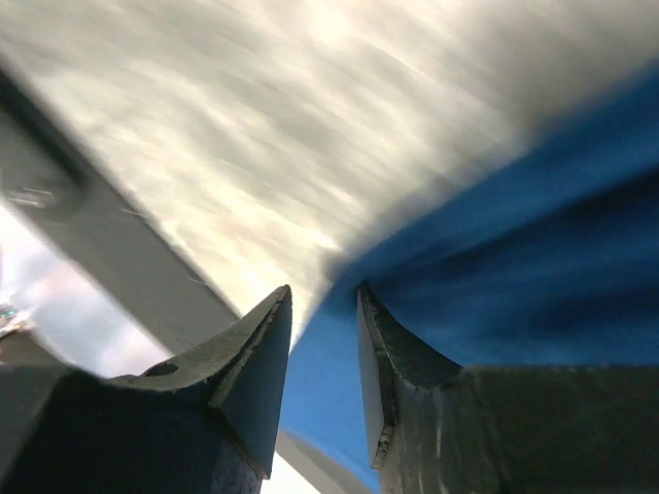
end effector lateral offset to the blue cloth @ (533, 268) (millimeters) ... right: 59
